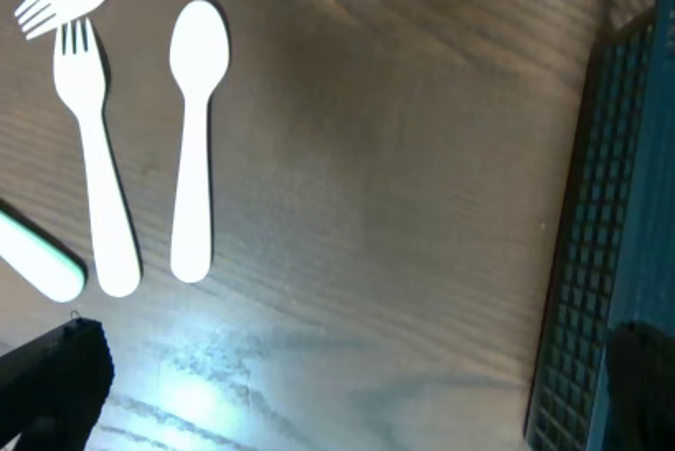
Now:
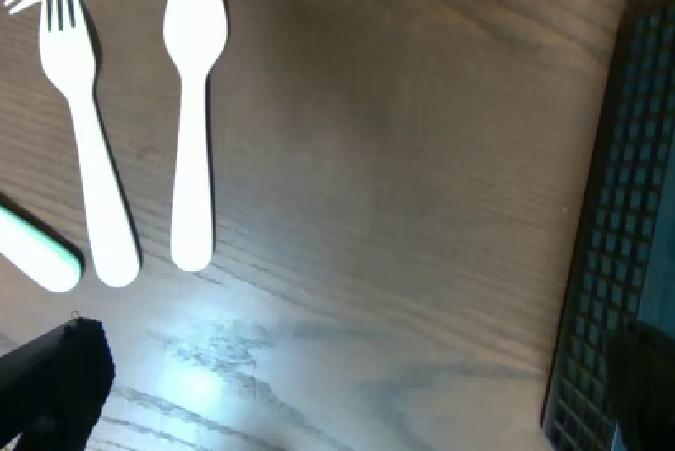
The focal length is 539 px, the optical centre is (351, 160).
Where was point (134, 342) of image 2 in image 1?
[132, 351]
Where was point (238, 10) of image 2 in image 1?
[239, 38]
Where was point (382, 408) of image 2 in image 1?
[370, 418]
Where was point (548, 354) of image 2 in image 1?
[530, 365]
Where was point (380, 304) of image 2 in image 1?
[369, 316]
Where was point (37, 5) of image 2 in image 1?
[52, 31]
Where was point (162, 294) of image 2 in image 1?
[161, 304]
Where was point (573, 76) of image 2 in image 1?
[548, 102]
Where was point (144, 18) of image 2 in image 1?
[151, 45]
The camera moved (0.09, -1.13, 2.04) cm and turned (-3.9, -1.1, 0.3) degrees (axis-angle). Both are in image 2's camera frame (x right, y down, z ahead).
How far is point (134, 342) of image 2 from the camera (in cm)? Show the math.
Match in image 1: (132, 351)
Lens distortion: small
Corrected for the turn = (132, 351) rotated by (3.9, 1.1, -0.3) degrees = (149, 310)
Shift in y = 310 - 342 = -32 px
Pixels from centre = 310 - 160 = 150 px
Depth = (focal length · move down - pixels from centre · move ahead) / shift = (539 · (-1.13) - 150 · 2.04) / (-32) = (-609.07 - 306) / (-32) = -915.07 / (-32) = 28.6 cm
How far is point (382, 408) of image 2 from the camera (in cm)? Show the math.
Match in image 1: (370, 418)
Lens distortion: small
Corrected for the turn = (370, 418) rotated by (3.9, 1.1, -0.3) degrees = (381, 374)
Shift in y = 374 - 408 = -34 px
Pixels from centre = 374 - 160 = 214 px
Depth = (focal length · move down - pixels from centre · move ahead) / shift = (539 · (-1.13) - 214 · 2.04) / (-34) = (-609.07 - 436.56) / (-34) = -1045.63 / (-34) = 30.8 cm
